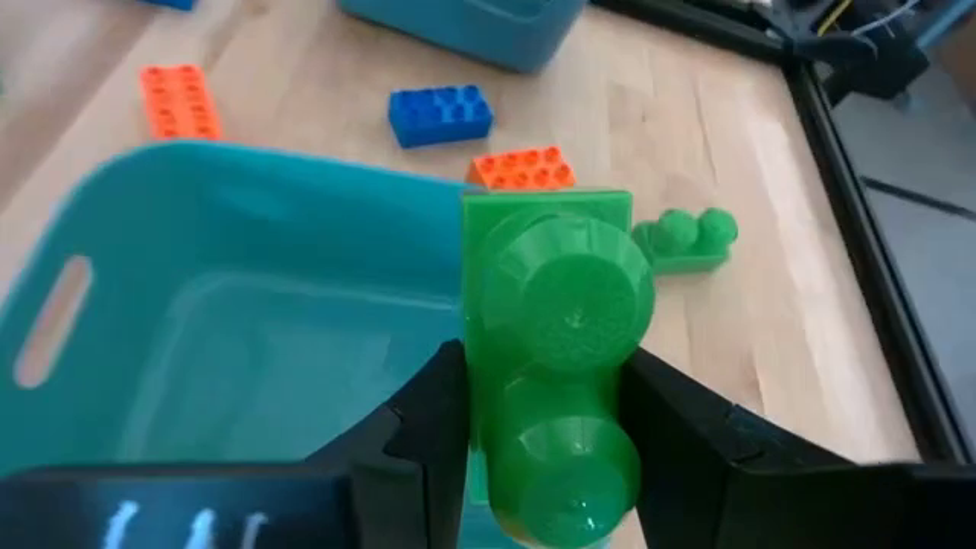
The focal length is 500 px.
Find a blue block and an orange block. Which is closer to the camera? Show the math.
Blue block: pixel (438, 115), depth ≈ 32.3 cm
Orange block: pixel (180, 113), depth ≈ 27.0 cm
Compare the depths: 27.0 < 32.3
Closer to the camera: orange block
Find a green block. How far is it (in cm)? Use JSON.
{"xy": [682, 243], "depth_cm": 30.6}
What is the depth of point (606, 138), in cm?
38.5
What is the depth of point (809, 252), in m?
0.381
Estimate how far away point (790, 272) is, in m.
0.363
